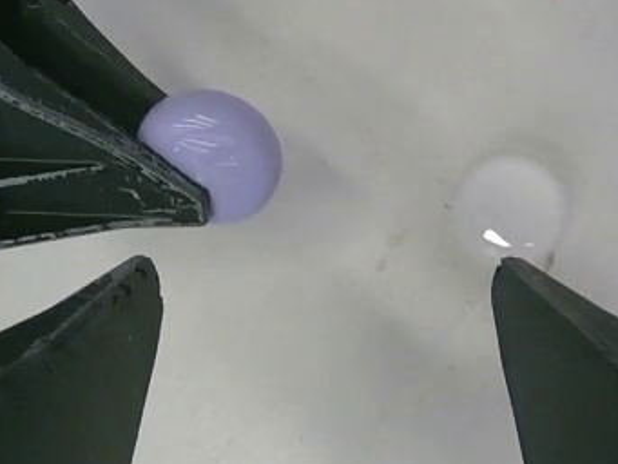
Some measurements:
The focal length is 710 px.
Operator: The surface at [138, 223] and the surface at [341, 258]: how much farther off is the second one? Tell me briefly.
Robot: Looks like 9.7 cm.
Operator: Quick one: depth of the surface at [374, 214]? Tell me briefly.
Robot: Looks like 33.0 cm.
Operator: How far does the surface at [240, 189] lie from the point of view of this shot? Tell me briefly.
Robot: It's roughly 23.0 cm from the lens.
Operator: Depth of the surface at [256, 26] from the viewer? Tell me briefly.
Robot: It's 36.2 cm away.
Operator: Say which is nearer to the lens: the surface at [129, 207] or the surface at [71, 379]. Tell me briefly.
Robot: The surface at [71, 379], I think.
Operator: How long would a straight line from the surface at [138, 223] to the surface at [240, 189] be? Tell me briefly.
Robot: They're about 3.6 cm apart.
